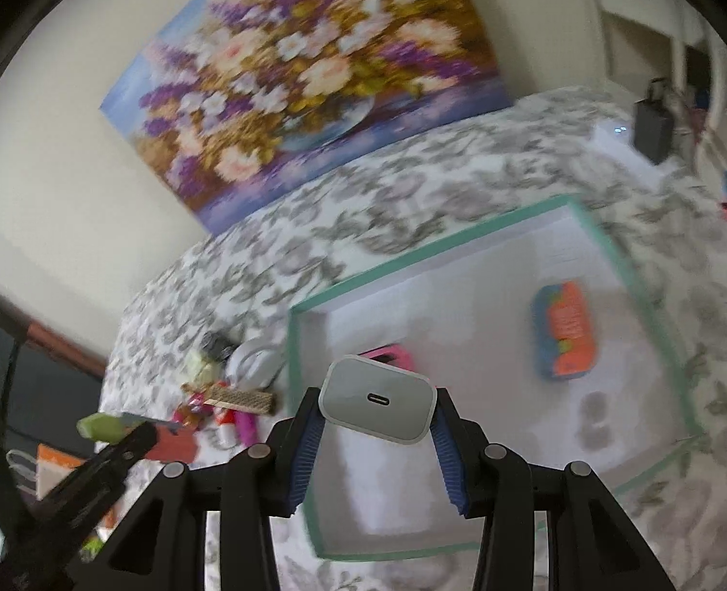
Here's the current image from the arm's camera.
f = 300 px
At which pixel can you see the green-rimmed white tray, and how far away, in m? <296, 358>, 0.27 meters
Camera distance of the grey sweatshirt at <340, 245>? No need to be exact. not in the image
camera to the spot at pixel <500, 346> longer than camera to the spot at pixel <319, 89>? no
